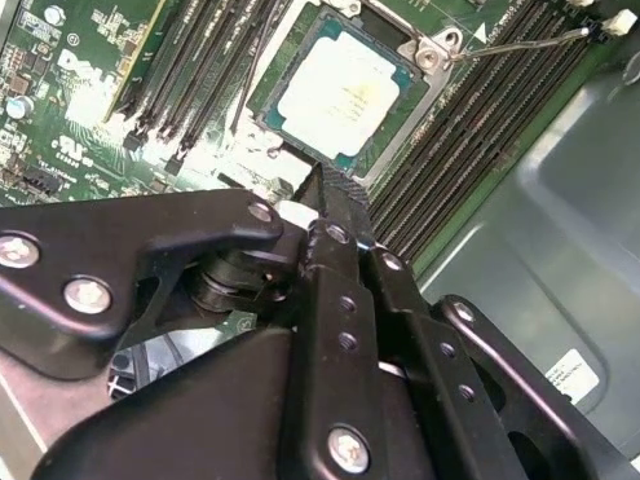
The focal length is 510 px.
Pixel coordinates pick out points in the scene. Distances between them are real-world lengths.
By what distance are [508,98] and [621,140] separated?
0.051m

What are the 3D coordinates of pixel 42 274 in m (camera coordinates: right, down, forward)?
(-0.038, 0.005, 0.069)

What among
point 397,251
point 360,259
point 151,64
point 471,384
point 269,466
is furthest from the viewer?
point 397,251

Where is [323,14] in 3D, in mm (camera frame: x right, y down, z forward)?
(2, -95, 213)

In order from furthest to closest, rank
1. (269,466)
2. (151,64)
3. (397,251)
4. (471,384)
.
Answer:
(397,251), (151,64), (471,384), (269,466)

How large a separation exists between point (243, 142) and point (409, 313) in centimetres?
15.3

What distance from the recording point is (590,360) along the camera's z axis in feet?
0.546

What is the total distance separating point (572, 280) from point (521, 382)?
9.5cm

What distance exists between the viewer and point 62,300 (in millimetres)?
67

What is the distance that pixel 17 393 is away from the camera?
2.50 inches

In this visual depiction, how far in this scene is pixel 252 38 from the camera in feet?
0.717

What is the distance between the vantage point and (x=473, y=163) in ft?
0.823

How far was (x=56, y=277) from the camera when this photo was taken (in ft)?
0.228

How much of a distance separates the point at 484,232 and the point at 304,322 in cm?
18.4

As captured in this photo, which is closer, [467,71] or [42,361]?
[42,361]

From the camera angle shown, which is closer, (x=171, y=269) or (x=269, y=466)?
(x=269, y=466)

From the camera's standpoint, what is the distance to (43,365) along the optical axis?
2.62 inches

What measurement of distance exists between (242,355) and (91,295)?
0.081 ft

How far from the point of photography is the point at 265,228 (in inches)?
4.45

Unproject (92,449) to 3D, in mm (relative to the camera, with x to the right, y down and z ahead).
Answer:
(-25, 23, 55)

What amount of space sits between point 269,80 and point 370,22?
5.0 cm

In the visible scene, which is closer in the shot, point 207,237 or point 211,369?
point 211,369

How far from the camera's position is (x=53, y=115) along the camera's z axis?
0.758 ft
